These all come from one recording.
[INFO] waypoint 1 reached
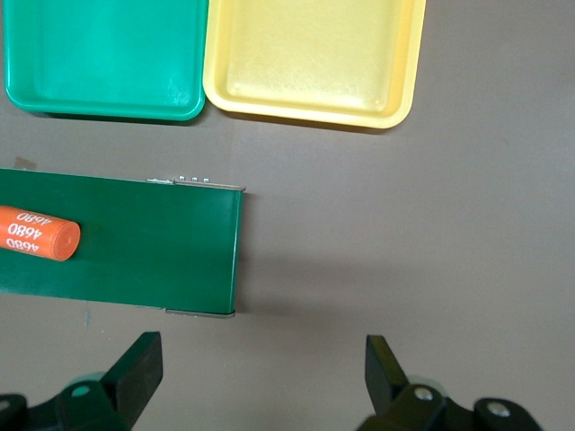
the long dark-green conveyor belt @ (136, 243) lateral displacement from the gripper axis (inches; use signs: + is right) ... -6.6
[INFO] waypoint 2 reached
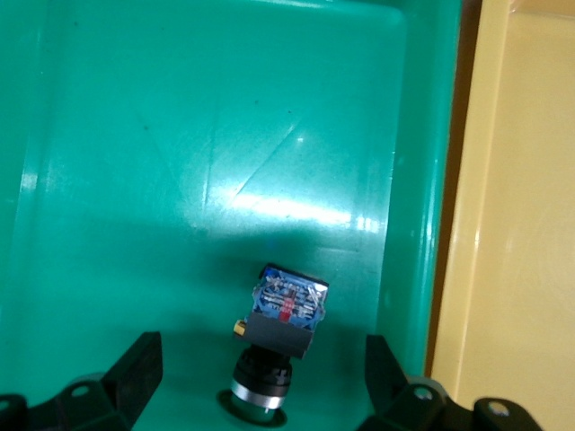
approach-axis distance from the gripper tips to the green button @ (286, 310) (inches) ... 0.4
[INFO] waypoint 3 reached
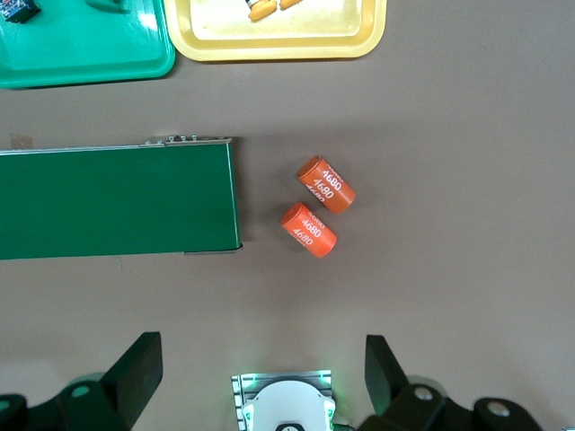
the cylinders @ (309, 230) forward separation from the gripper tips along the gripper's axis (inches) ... 14.0
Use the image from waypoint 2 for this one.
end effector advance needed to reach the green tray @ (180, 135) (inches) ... 2.0
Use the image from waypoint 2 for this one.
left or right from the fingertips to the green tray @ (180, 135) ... left
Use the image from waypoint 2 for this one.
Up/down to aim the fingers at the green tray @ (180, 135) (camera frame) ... up
